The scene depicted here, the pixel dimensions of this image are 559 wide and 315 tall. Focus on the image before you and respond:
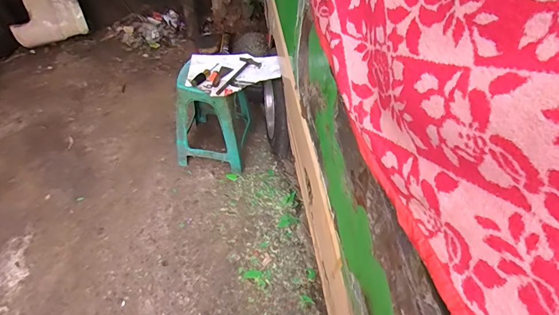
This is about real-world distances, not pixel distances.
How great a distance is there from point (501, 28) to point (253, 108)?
171.0 centimetres

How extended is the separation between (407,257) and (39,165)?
179.4 cm

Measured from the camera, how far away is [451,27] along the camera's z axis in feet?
1.392

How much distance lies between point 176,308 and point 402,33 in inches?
48.61

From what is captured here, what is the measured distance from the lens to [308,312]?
132.0cm

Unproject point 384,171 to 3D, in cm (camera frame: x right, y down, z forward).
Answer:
(16.4, 2.2, 54.4)

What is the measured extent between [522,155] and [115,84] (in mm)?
2279

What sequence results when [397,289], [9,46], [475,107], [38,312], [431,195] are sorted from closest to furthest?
[475,107] < [431,195] < [397,289] < [38,312] < [9,46]

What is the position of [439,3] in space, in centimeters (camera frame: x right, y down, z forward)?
(20.7, -19.9, 45.3)

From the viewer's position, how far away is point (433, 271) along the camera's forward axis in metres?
0.438

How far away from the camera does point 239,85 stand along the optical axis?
143.4 centimetres

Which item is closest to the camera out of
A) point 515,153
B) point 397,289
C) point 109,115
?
point 515,153

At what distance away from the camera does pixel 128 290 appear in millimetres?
1351

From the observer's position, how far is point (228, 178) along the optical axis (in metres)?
1.689

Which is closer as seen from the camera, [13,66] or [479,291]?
[479,291]

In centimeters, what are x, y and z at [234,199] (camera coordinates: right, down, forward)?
(-20.9, 19.5, 162.2)

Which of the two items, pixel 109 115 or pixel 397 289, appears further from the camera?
pixel 109 115

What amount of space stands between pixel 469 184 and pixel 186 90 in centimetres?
123.6

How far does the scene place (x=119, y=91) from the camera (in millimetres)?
2032

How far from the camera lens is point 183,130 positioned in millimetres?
1535

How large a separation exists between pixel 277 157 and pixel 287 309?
28.78 inches

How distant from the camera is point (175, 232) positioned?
4.923 ft

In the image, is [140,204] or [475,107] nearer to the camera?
[475,107]
